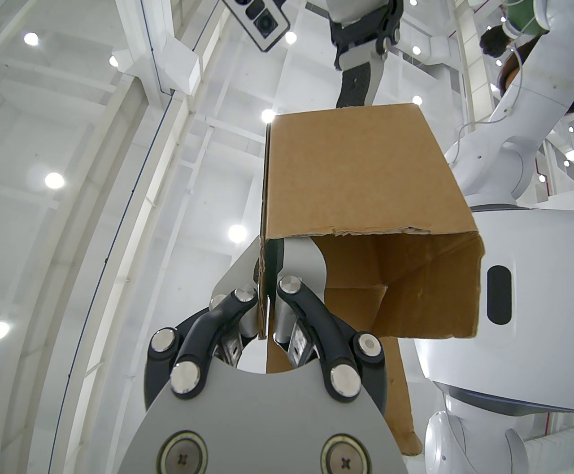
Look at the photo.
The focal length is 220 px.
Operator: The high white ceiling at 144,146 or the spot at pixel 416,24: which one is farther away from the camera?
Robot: The spot at pixel 416,24
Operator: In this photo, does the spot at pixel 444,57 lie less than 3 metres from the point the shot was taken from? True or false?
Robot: False
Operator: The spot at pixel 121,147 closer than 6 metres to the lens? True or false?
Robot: True
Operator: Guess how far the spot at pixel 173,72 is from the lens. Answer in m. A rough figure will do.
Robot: Roughly 3.0 metres
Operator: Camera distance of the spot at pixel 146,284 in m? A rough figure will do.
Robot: Roughly 3.2 metres
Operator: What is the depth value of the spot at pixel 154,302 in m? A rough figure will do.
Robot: Roughly 3.2 metres
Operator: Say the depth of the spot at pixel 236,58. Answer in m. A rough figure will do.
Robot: Roughly 3.7 metres
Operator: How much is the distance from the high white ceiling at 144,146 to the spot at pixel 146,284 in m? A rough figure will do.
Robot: Roughly 2.2 metres
